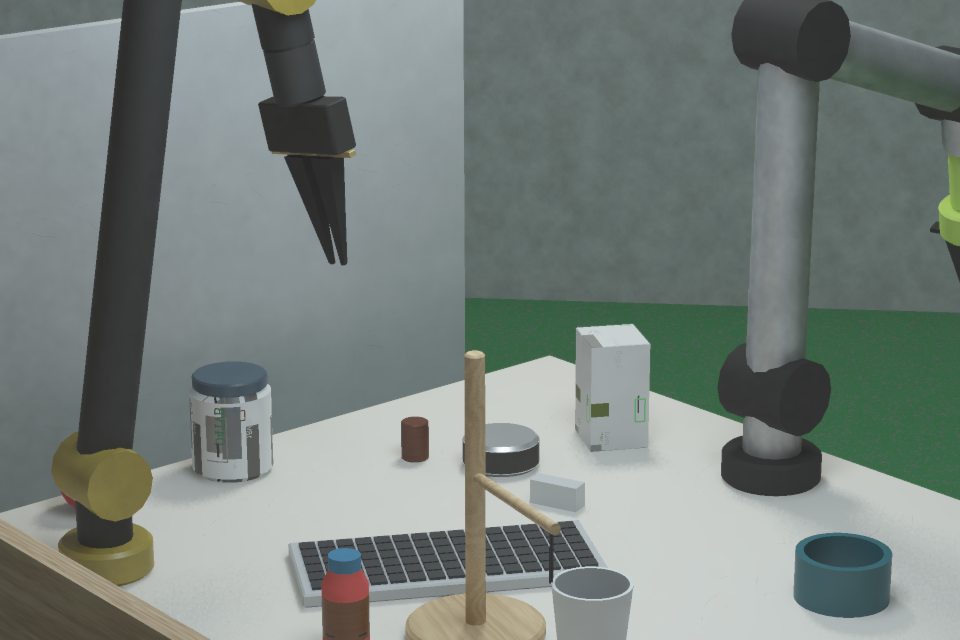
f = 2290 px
Q: dist the box seen at (612, 387) to the block seen at (557, 492)? Give it in m. Number only.
A: 0.19
Q: From where this photo was taken, how far away is the block seen at (557, 492)? Give it in m. Number only.
A: 2.41
Q: Checking: how far is the jar seen at (231, 422) from my camera right now? Give it in m. Number only.
A: 2.47
Q: Give me the range from the camera to the box seen at (612, 387). Give it in m. Number only.
A: 2.56
Q: Please tell me the depth of point (773, 152) as seen from the camera. Give it in m. Number only.
A: 2.36
Q: What is the distance between the jar seen at (231, 422) and point (346, 116), measured point to point? Give it in m. Number only.
A: 0.39
Q: Is point (342, 147) or is point (454, 418) the farther one from the camera?
A: point (454, 418)
Q: Point (949, 468) from the cylinder seen at (415, 439), distance? Give it in m. Number only.
A: 2.21
